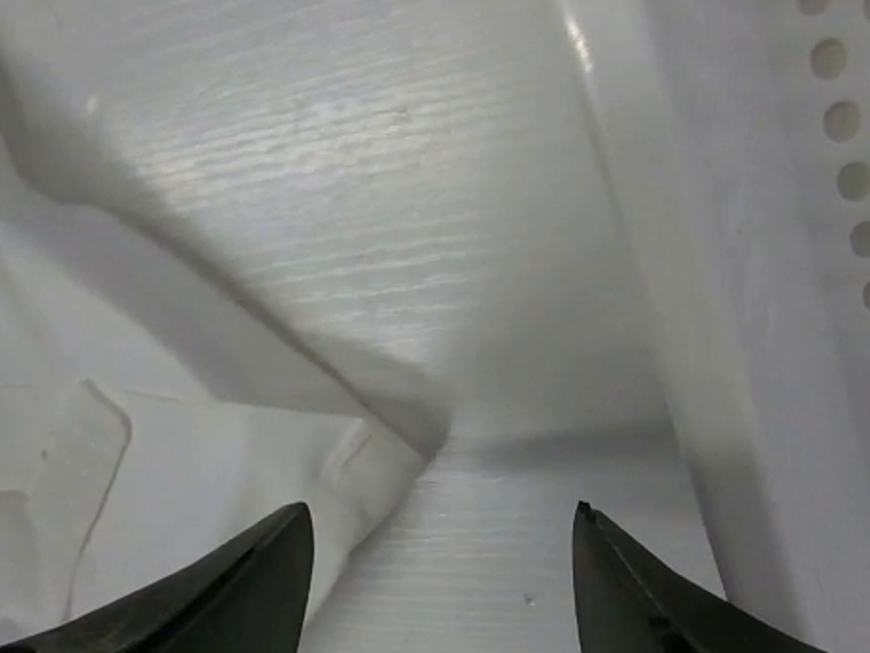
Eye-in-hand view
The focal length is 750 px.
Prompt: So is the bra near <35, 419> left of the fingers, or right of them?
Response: Left, as far as I can tell.

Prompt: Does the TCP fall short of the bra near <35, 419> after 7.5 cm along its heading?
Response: Nope

